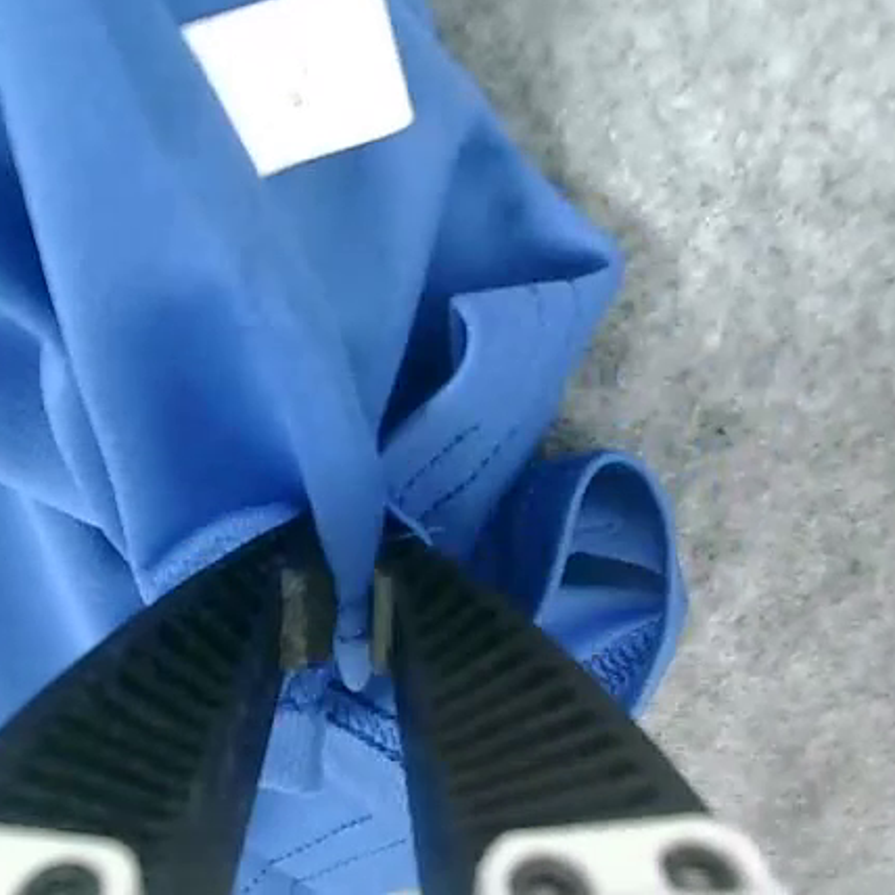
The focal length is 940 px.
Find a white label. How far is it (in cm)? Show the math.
Pixel: (300, 67)
Opposite edges: (222, 102), (395, 46)
Apparent span = sqrt((395 - 222)**2 + (102 - 46)**2) = 182 px
Physical span ~ 2.3 cm
Distance = focal length * physical span / apparent span = 940 * 2.3 / 182 = 11.9 cm
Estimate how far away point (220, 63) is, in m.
0.118
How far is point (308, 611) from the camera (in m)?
0.119
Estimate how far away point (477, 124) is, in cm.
12.3
